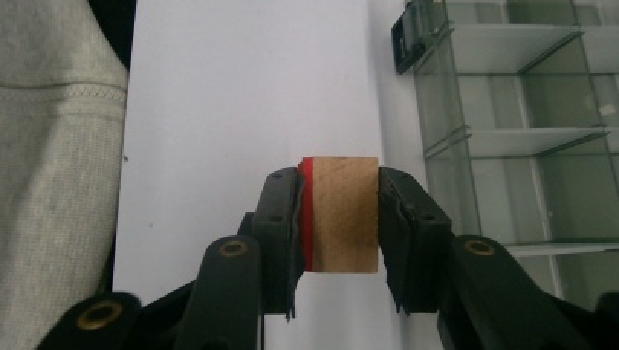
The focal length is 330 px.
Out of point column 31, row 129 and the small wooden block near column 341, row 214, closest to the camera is the small wooden block near column 341, row 214.
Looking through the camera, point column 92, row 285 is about 15.6 cm away.
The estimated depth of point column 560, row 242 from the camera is 16.5 cm.
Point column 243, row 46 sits 17.6 cm from the camera.
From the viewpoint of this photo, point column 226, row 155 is 16.3 cm away.
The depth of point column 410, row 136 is 17.6 cm.
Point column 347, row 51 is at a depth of 18.2 cm.
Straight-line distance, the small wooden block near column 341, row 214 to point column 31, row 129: 16.8 cm.
